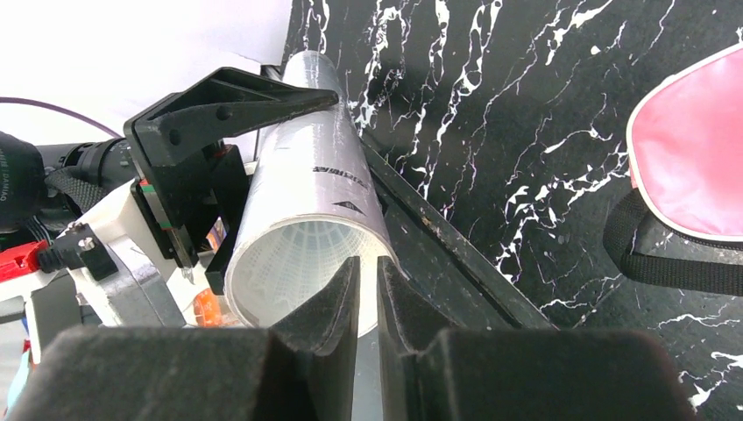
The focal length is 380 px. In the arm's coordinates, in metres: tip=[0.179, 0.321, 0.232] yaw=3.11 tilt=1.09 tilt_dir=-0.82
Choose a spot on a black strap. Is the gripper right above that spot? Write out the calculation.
Black strap: at (705, 276)
Going straight down, the gripper lands at: (606, 209)
Gap right in the image ≈ 0.061 m
Gap up in the image ≈ -0.034 m
Image right, in the arm's axes = (cos(yaw), sin(yaw)) = (cos(3.11), sin(3.11)) = (-1.000, 0.032)
Image up, in the arm's axes = (-sin(yaw), cos(yaw)) = (-0.032, -1.000)
Move = gap right × image right + gap up × image up = 0.061 × (-1.000, 0.032) + (-0.034) × (-0.032, -1.000) = (-0.060, 0.036) m
New position = tip + move = (0.179, 0.321) + (-0.060, 0.036) = (0.119, 0.357) m
Length of the move = √((-0.060)² + 0.036²) = 0.070 m
Lined up (within 0.02 m)? 0.070 ≥ 0.02, so no
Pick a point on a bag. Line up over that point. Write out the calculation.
Bag: at (684, 127)
Going straight down, the gripper lands at: (606, 209)
Gap right in the image ≈ 0.045 m
Gap up in the image ≈ 0.057 m
Image right, in the arm's axes = (cos(yaw), sin(yaw)) = (cos(3.11), sin(3.11)) = (-1.000, 0.032)
Image up, in the arm's axes = (-sin(yaw), cos(yaw)) = (-0.032, -1.000)
Move = gap right × image right + gap up × image up = 0.045 × (-1.000, 0.032) + 0.057 × (-0.032, -1.000) = (-0.047, -0.056) m
New position = tip + move = (0.179, 0.321) + (-0.047, -0.056) = (0.132, 0.265) m
Length of the move = √((-0.047)² + (-0.056)²) = 0.073 m
Lined up already (within 0.02 m)? 0.073 ≥ 0.02, so no
